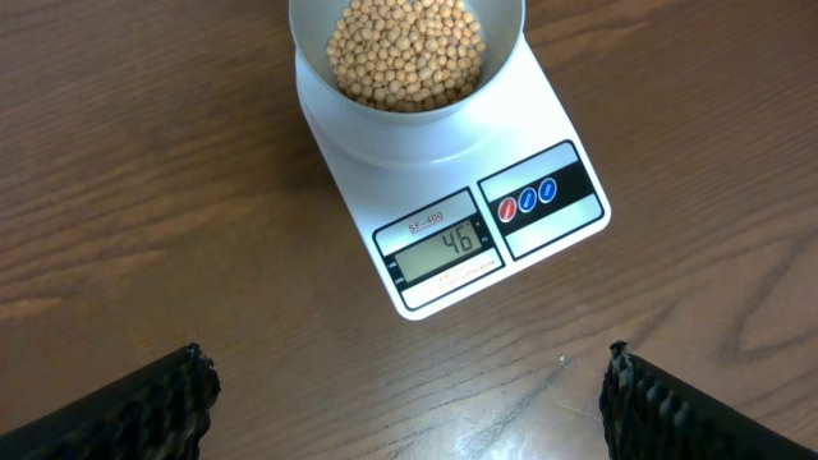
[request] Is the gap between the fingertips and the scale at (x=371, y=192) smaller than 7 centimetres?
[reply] No.
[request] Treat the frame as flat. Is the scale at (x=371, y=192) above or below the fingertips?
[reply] Above.
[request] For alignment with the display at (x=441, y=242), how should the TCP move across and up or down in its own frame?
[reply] Right 1.8 centimetres, down 4.8 centimetres.
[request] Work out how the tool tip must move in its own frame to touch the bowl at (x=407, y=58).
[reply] Left 0.3 centimetres, up 5.6 centimetres, forward 18.8 centimetres.
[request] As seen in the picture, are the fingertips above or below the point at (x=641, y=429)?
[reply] Above.
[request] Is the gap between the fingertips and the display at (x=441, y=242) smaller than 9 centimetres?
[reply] No.
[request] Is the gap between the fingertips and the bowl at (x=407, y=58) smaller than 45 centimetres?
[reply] Yes.
